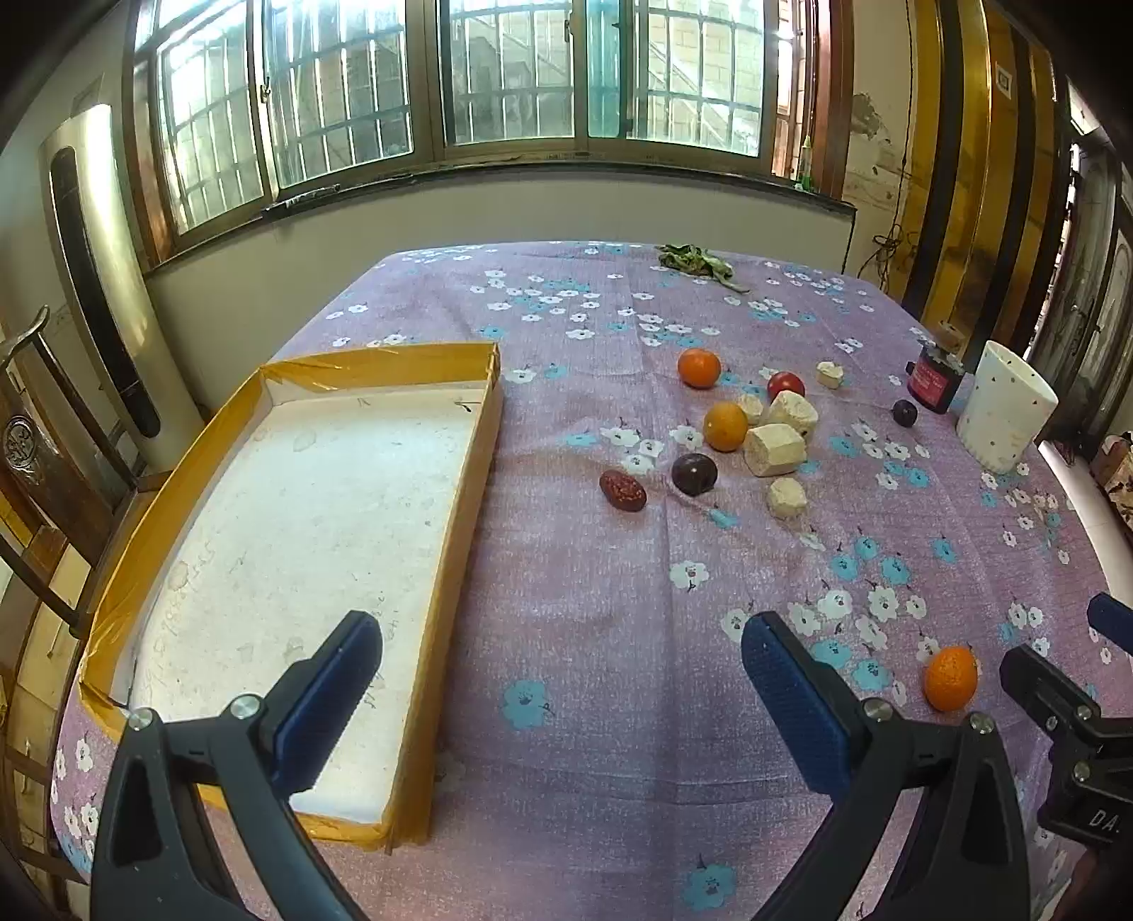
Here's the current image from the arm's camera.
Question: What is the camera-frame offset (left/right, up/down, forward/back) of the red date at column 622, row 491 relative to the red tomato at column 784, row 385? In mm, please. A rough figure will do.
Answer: Left by 142 millimeters, then down by 83 millimeters, then back by 60 millimeters

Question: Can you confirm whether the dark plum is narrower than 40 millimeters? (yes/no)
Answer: Yes

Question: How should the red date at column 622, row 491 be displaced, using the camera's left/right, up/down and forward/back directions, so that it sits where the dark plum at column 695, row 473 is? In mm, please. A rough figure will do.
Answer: Right by 44 millimeters, then up by 10 millimeters, then forward by 1 millimeter

